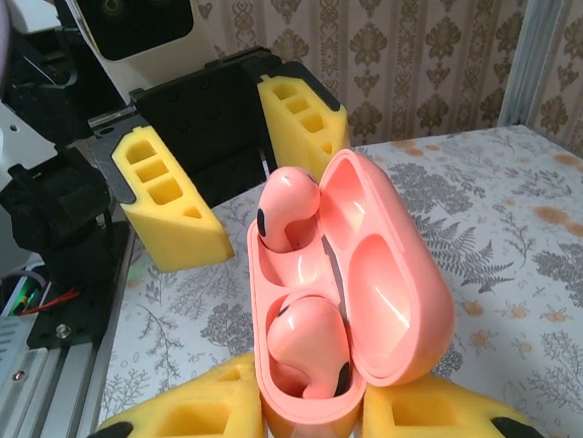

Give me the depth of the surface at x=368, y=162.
92 mm
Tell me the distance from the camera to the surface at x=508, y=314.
385 mm
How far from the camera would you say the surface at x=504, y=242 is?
473 mm
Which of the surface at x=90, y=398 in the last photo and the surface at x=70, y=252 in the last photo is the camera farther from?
the surface at x=70, y=252 in the last photo
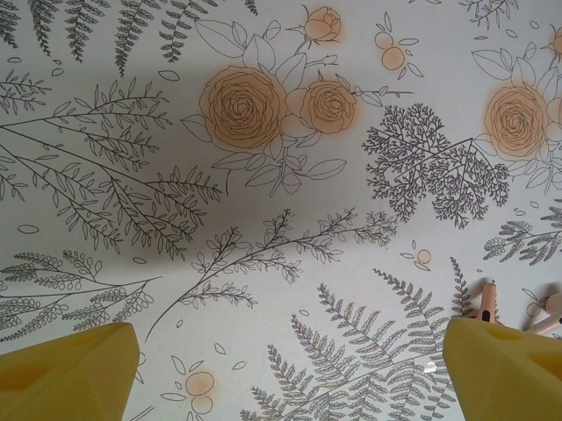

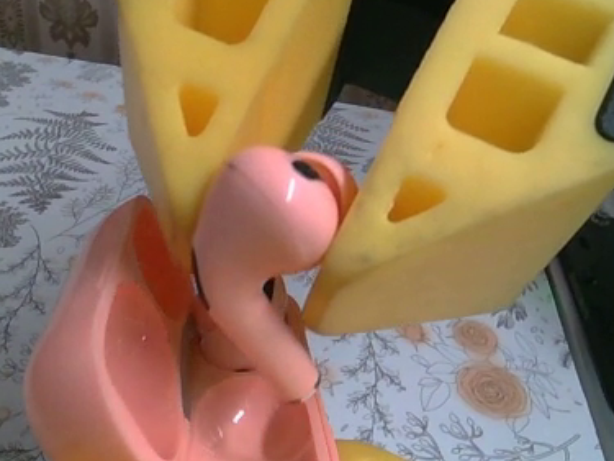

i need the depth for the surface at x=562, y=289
443 mm
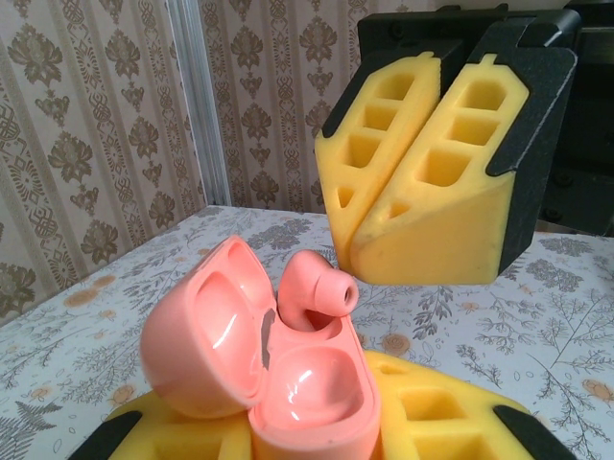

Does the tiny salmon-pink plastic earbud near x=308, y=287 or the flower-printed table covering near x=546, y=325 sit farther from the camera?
the flower-printed table covering
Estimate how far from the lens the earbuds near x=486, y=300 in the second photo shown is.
177 mm
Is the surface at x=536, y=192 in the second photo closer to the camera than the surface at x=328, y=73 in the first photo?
yes
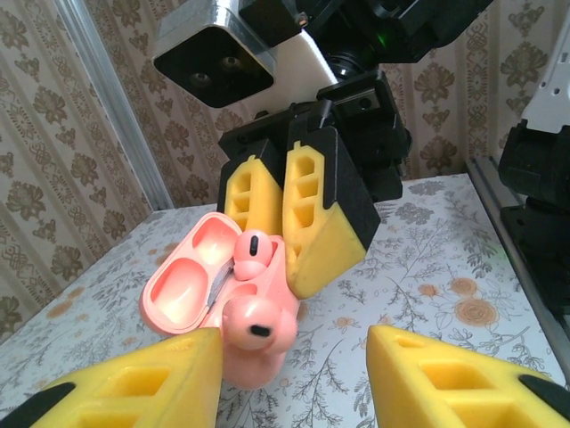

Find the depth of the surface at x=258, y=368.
112 mm
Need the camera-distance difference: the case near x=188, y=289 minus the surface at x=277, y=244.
-20 mm
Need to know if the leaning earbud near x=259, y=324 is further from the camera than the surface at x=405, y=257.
no
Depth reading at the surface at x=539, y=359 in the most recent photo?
297 mm
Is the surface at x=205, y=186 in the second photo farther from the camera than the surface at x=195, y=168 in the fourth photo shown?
no
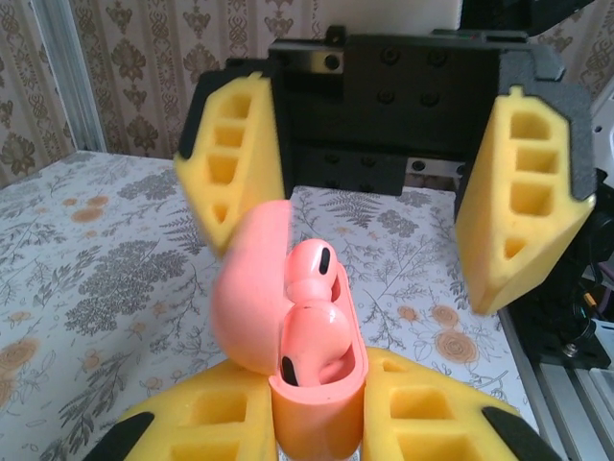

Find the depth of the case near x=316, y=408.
69 mm
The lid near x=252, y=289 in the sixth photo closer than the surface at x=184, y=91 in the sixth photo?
yes
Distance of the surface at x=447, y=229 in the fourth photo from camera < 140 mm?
yes
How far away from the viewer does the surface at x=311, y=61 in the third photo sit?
92 mm
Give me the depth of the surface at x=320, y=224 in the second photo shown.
166 mm
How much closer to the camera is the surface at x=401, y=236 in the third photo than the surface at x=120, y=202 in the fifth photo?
744 mm
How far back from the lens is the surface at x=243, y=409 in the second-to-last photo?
326 mm
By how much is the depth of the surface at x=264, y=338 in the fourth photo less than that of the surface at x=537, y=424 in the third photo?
262 mm
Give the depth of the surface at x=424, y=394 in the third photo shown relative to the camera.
345 mm
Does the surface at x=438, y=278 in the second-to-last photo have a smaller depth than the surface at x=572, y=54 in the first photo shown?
yes
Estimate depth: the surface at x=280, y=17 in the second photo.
162 mm
